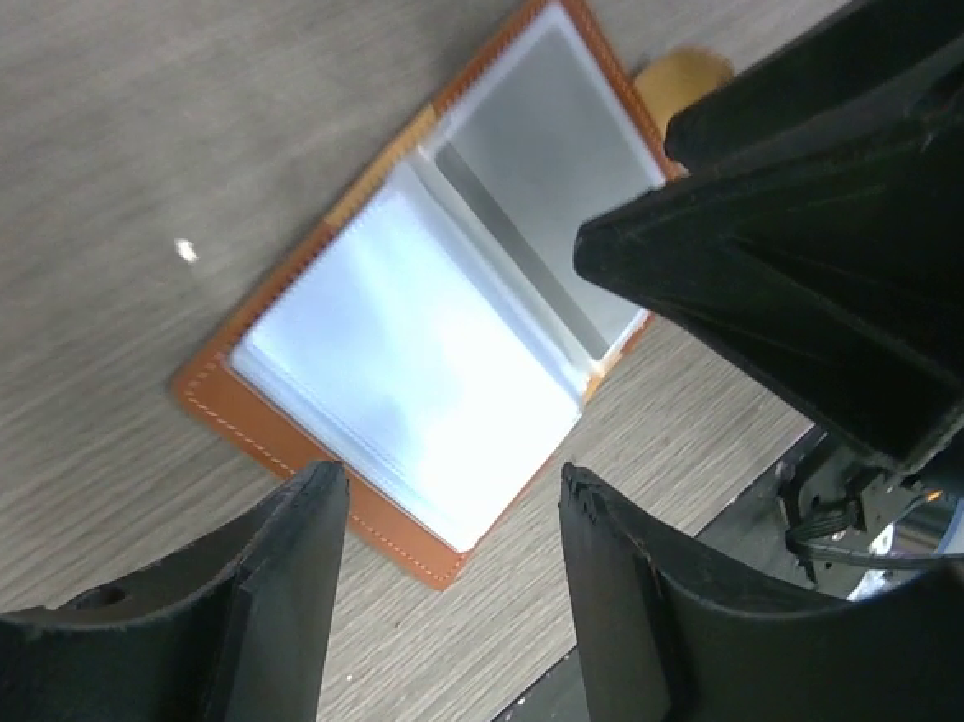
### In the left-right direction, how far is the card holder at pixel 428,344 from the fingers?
Left by 7 millimeters

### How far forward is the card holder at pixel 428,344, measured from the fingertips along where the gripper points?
46 millimeters

